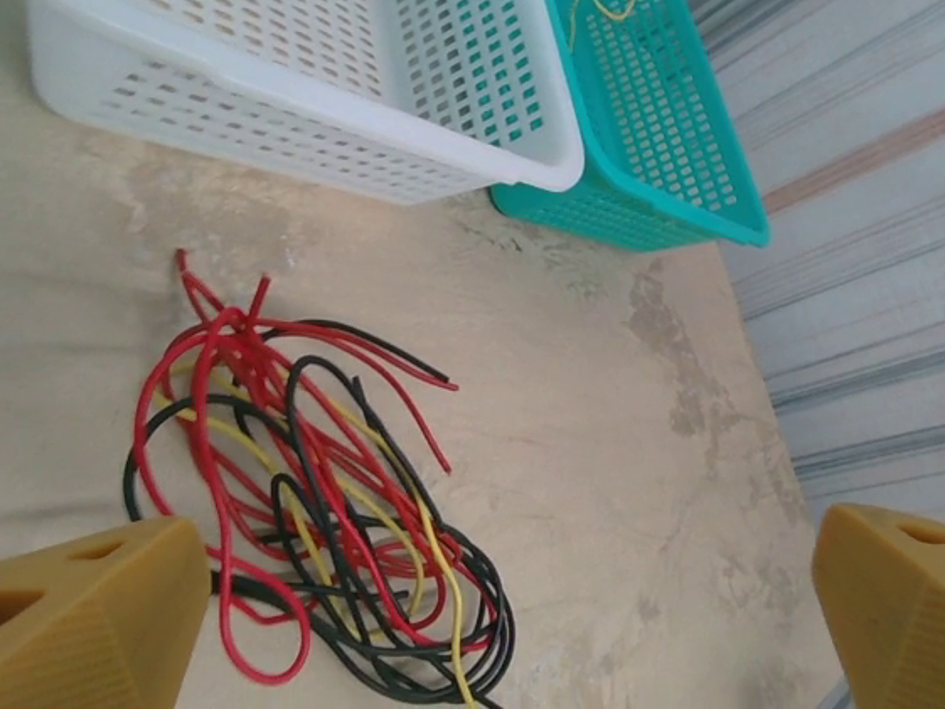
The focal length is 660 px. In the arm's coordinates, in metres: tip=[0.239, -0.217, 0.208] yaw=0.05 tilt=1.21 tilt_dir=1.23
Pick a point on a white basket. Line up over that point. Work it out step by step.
White basket: pixel (354, 44)
Where the gripper would land: (67, 644)
Offset right in the picture: about 0.042 m
Offset up in the picture: about 0.335 m
Picture right, in the arm's axes = (cos(yaw), sin(yaw)) = (cos(0.05), sin(0.05)) = (0.999, 0.050)
Picture up, in the arm's axes = (-sin(yaw), cos(yaw)) = (-0.050, 0.999)
Move = offset right * picture right + offset up * picture up = 0.042 * (0.999, 0.050) + 0.335 * (-0.050, 0.999) = (0.025, 0.337) m
Target = tip + move = (0.239, -0.217) + (0.025, 0.337) = (0.264, 0.120) m
Distance to move = sqrt(0.025^2 + 0.337^2) = 0.338 m
Lined up before the move (within 0.02 m)? 0.338 >= 0.02, so no
